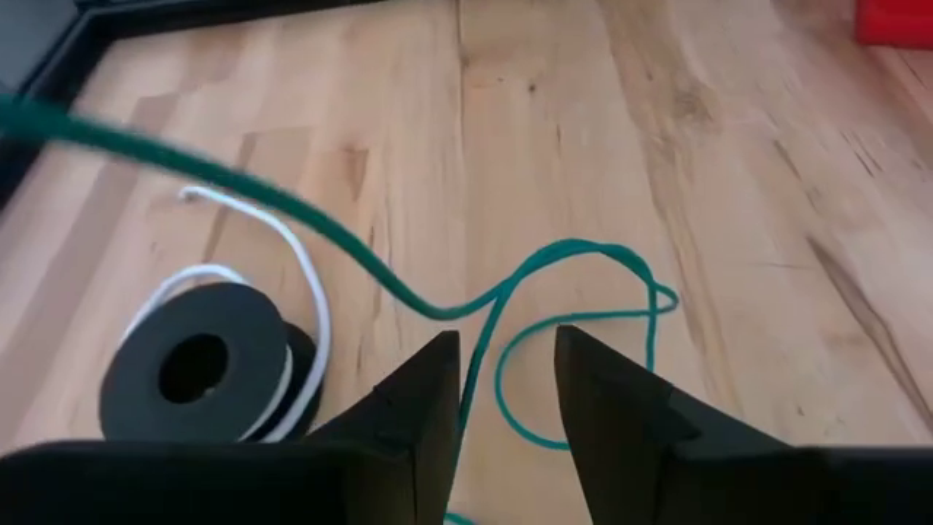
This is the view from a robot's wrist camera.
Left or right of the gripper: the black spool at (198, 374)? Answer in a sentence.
Relative to the end effector, the black spool at (198, 374) falls on the left.

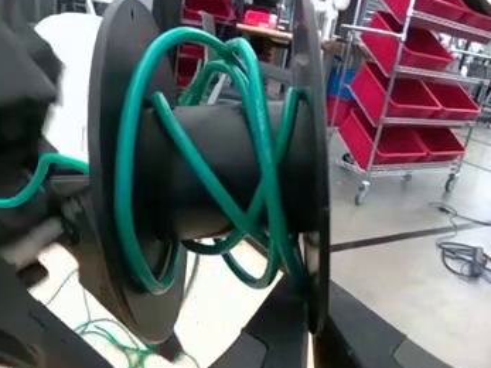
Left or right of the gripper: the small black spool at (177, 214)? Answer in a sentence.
Relative to the end effector, the small black spool at (177, 214) falls on the left.

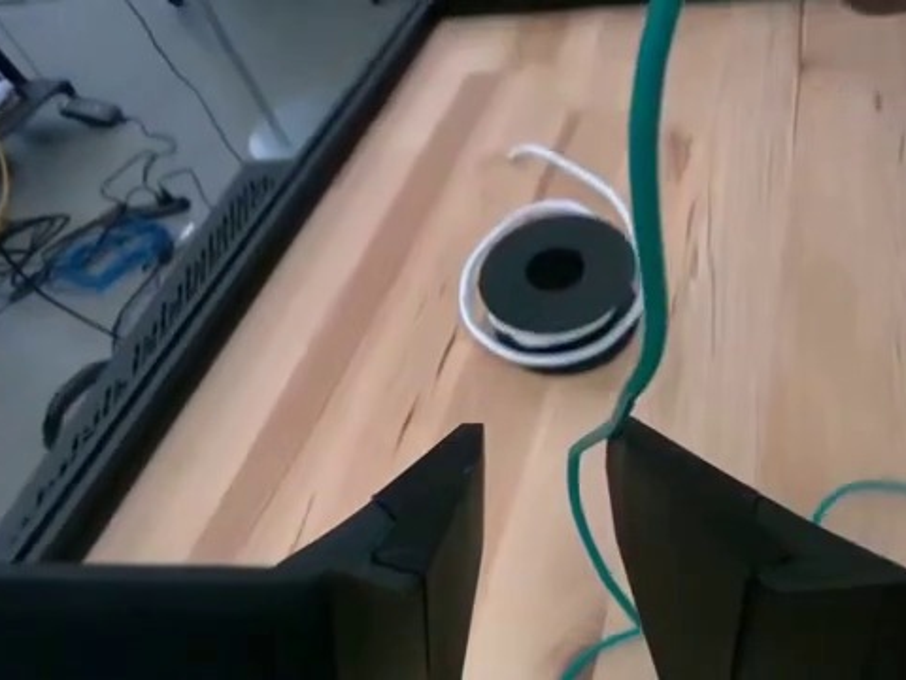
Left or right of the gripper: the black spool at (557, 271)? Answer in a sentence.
Relative to the end effector, the black spool at (557, 271) falls on the right.

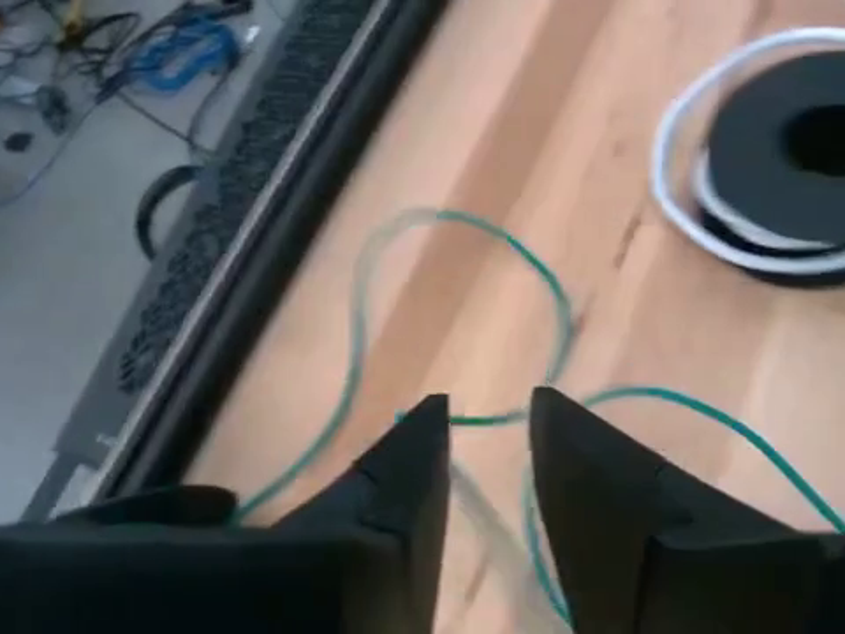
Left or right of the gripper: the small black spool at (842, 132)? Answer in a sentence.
Relative to the end effector, the small black spool at (842, 132) falls on the right.

